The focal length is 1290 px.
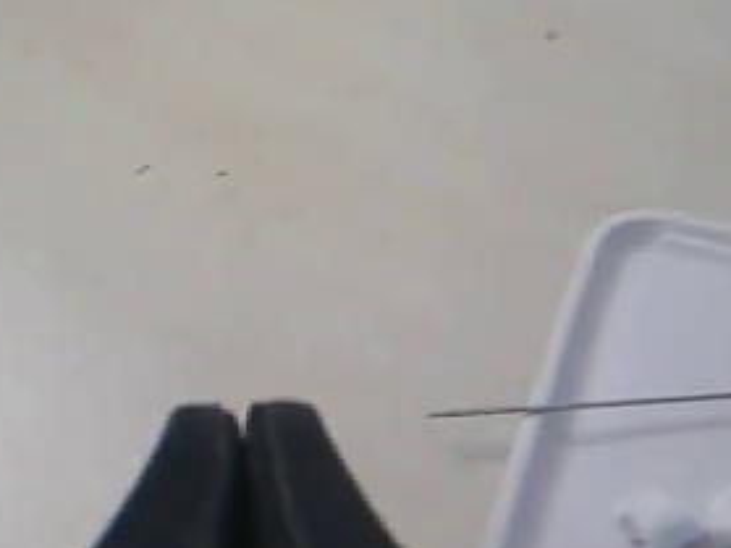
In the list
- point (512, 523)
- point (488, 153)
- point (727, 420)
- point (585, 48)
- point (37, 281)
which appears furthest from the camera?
point (585, 48)

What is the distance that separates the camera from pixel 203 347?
1.877 feet

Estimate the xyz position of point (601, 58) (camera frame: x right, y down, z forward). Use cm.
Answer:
(13.0, -11.9, 72.0)

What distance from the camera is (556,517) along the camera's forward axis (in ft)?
1.663

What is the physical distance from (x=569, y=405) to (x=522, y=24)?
28.3 centimetres

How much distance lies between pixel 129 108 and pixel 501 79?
205 mm

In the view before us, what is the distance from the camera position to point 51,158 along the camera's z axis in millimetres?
672

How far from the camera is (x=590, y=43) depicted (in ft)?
2.396

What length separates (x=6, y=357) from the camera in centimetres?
57.1

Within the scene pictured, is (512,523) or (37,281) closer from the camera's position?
(512,523)

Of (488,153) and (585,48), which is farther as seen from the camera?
(585,48)

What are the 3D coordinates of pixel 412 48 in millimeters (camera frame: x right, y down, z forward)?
(27, -128, 732)

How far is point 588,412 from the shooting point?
0.541 meters

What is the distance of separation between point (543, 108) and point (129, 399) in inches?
10.89

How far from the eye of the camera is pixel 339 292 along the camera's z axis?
0.593 meters

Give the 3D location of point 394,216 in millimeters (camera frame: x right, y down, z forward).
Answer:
(14, -28, 630)

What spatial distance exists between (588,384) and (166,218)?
0.219 m

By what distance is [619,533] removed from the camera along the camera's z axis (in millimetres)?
503

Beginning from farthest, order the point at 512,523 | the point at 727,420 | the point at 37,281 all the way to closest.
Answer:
1. the point at 37,281
2. the point at 727,420
3. the point at 512,523

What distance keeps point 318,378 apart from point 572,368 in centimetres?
10.6

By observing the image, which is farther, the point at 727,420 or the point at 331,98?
the point at 331,98

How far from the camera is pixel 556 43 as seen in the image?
73.1 cm

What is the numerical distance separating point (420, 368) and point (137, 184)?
188mm
